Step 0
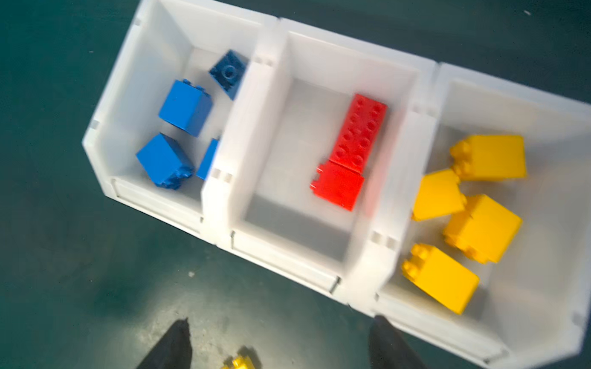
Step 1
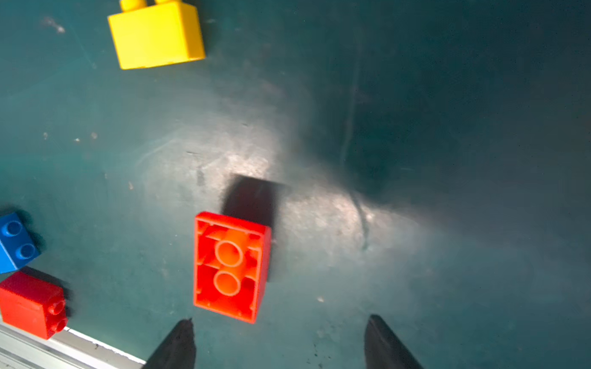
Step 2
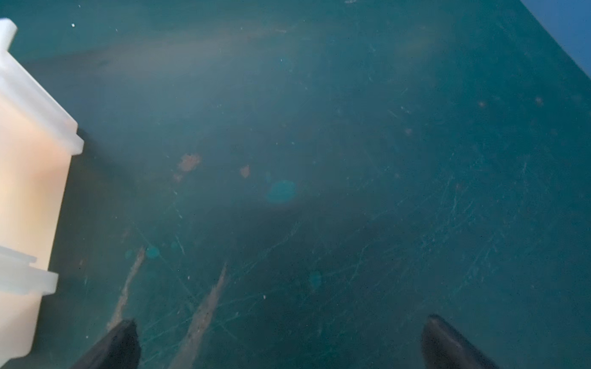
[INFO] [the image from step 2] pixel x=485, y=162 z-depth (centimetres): 20
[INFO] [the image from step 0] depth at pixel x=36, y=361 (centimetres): 28
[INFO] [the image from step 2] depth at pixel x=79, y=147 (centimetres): 20
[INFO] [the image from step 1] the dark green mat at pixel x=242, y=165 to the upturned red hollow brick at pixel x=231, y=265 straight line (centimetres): 4
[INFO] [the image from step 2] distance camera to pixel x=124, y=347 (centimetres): 9
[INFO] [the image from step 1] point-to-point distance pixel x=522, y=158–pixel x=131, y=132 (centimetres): 17
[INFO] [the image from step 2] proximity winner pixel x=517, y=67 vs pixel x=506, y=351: pixel x=506, y=351
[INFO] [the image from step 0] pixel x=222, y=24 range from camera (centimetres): 24
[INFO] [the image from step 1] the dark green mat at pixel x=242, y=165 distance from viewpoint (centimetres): 14
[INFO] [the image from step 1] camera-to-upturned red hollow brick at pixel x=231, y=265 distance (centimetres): 13
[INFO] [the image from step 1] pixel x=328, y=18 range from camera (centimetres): 11
